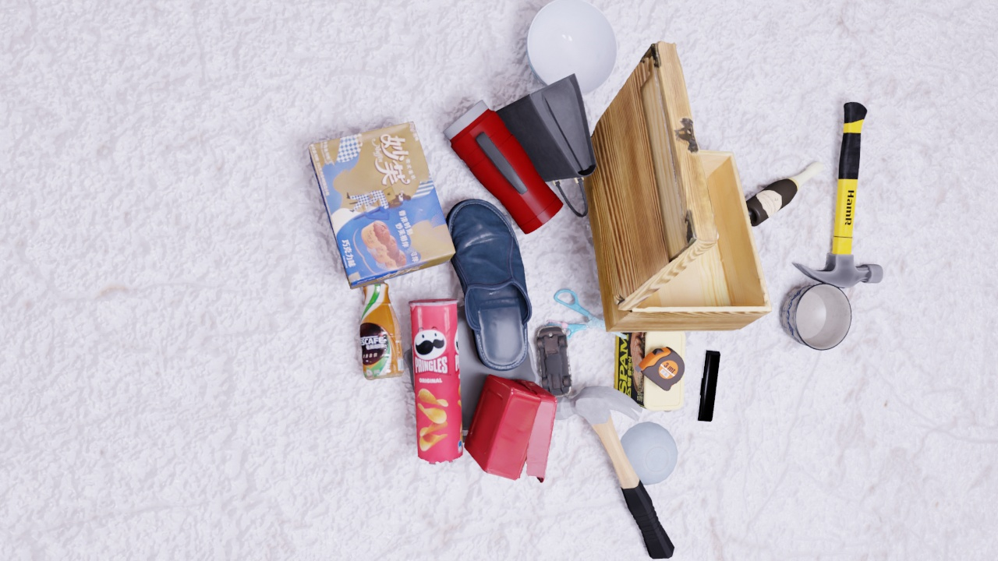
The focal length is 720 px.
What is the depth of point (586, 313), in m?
1.136
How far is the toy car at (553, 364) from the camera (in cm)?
113.2
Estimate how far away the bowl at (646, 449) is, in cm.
118.4
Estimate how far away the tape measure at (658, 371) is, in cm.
106.9
